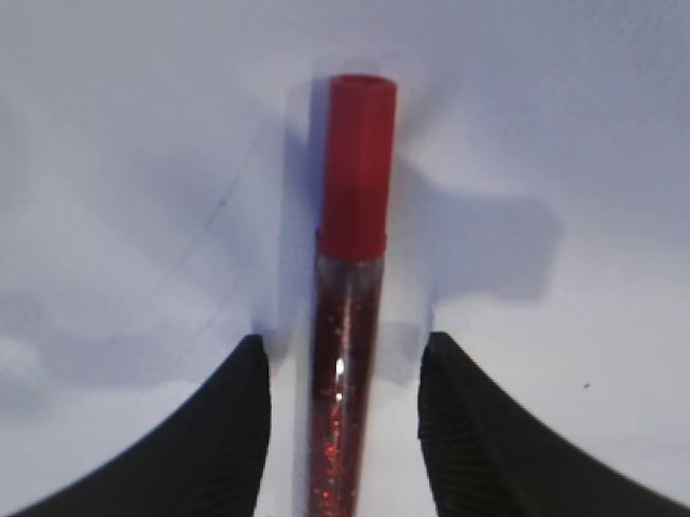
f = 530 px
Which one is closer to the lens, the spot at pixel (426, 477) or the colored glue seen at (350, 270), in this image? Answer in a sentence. Comparing the spot at pixel (426, 477) with the colored glue seen at (350, 270), the nearer to the camera is the colored glue seen at (350, 270).
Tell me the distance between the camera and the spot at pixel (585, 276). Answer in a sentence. The distance from the camera to the spot at pixel (585, 276) is 11.9 cm.
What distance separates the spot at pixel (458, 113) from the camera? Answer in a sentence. The spot at pixel (458, 113) is at a depth of 10.1 cm.
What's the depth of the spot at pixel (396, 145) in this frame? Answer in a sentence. The camera sees the spot at pixel (396, 145) at a depth of 10.3 cm.
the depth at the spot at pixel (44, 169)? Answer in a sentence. The spot at pixel (44, 169) is at a depth of 10.4 cm.
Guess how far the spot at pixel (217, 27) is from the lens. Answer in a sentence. The distance from the camera to the spot at pixel (217, 27) is 9.3 cm.
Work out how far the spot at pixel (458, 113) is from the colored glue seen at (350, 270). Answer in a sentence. A string stretched from the spot at pixel (458, 113) to the colored glue seen at (350, 270) would measure 3.7 cm.
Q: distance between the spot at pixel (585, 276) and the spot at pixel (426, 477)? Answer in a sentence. The Euclidean distance from the spot at pixel (585, 276) to the spot at pixel (426, 477) measures 7.2 cm.
